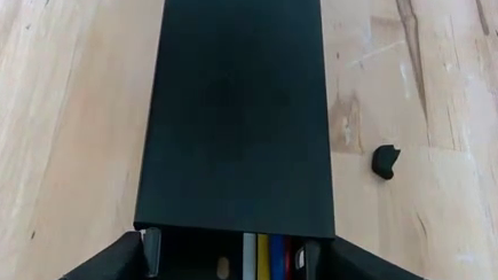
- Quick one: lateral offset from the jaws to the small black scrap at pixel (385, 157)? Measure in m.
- right: 0.066 m
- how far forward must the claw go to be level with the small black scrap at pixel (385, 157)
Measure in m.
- 0.051 m
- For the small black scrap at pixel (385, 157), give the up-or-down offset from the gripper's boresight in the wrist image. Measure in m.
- up: 0.015 m
